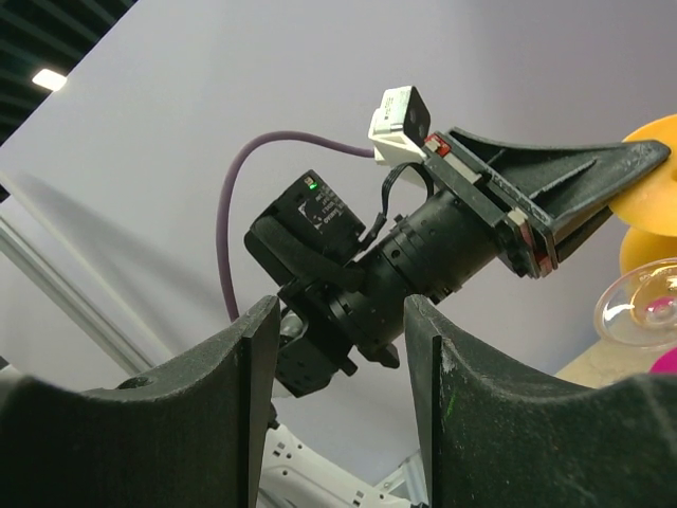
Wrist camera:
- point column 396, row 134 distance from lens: 283 millimeters
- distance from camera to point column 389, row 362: 288 millimeters
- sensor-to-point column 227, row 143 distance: 695 millimeters
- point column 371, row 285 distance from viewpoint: 262 millimeters
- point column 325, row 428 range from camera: 799 millimeters
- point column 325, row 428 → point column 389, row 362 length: 575 millimeters
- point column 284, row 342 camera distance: 292 millimeters
